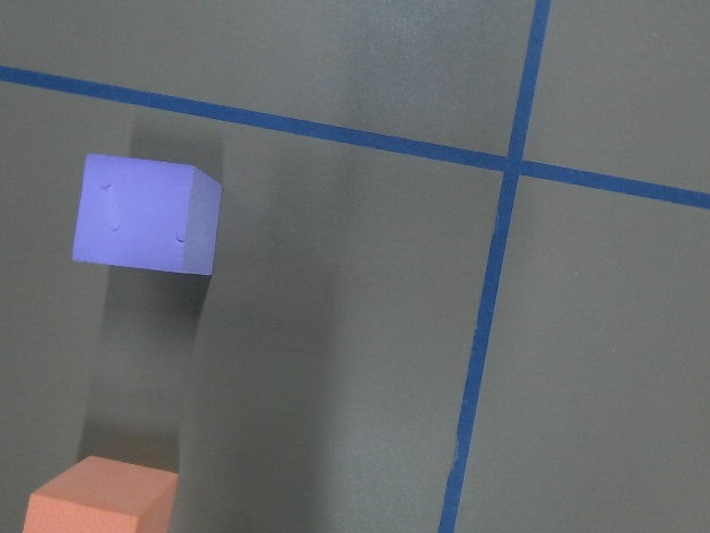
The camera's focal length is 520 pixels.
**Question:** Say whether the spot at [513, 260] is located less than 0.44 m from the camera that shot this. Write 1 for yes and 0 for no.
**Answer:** 1

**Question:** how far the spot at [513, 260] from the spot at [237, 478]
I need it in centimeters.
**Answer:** My estimate is 23.2 cm.

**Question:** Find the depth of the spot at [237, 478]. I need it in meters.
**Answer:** I'd estimate 0.344 m.

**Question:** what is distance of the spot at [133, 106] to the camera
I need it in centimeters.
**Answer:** Roughly 35.1 cm.

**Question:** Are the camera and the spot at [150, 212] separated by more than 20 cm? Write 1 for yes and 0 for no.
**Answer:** 1

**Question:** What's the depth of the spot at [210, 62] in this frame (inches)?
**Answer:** Estimated at 13.8 in.

